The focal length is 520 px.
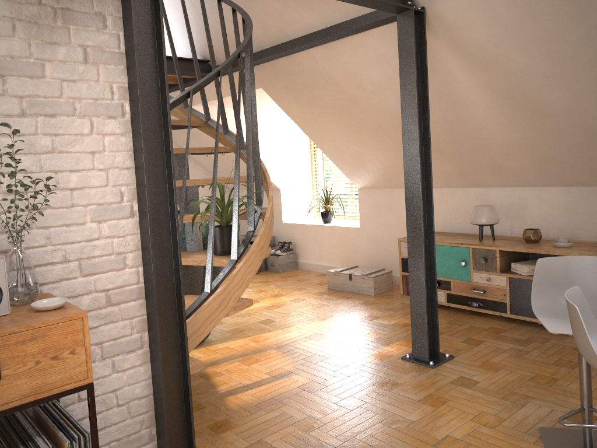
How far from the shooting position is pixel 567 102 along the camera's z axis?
3.57 meters

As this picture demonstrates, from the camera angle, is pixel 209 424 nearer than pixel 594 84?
Yes

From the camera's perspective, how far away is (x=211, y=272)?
8.79 ft

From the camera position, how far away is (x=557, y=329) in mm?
2211

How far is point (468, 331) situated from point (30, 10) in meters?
3.65

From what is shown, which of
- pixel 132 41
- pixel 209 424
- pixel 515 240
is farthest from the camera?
pixel 515 240

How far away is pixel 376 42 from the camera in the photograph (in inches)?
153

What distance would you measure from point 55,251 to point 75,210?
0.18 m

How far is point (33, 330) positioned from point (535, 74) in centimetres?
332

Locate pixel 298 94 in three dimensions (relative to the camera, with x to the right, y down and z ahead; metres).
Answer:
(0.00, -1.04, 4.97)

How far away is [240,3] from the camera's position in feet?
13.8

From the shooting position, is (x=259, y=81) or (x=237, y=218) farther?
(x=259, y=81)

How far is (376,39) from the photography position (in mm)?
3869

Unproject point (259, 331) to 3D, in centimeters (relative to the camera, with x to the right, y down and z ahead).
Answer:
(-34, 111, 442)

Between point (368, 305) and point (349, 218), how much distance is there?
2.22 metres

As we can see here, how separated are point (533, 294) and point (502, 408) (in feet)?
2.48

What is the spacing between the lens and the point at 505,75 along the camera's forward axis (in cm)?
361

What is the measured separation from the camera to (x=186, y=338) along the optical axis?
7.49 ft

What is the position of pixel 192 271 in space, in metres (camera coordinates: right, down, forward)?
(-0.66, 0.43, 3.18)

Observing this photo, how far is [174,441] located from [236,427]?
21.3 inches

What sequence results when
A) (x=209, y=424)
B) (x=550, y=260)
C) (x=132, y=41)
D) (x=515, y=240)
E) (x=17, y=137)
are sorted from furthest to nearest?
1. (x=515, y=240)
2. (x=209, y=424)
3. (x=550, y=260)
4. (x=132, y=41)
5. (x=17, y=137)

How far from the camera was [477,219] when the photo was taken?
14.7ft

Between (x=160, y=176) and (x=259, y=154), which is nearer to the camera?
(x=160, y=176)
